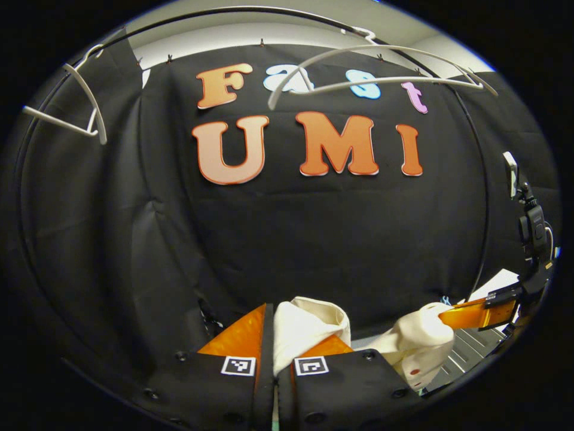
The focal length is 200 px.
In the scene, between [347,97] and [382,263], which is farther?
[382,263]

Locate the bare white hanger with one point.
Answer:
(377, 66)

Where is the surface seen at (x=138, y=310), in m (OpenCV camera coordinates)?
(-0.513, 0.380, 0.434)

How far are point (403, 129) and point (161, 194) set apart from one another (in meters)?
1.099

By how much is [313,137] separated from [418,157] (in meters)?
0.498

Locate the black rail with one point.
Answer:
[228, 10]

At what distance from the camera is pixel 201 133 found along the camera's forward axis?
0.643 m

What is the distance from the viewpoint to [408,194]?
72.9 cm

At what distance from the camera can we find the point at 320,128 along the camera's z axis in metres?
0.667

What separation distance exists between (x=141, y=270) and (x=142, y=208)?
0.888 ft

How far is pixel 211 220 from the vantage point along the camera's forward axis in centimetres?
73.5

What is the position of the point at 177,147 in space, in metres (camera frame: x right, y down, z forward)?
(-0.463, -0.335, 0.677)

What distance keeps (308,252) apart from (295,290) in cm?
23.3

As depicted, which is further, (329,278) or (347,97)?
(329,278)

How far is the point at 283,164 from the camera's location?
0.699 m

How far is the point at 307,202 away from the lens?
0.738 metres

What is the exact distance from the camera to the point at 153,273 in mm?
571

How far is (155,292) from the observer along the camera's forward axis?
54.6 centimetres

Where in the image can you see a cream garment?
(308, 323)
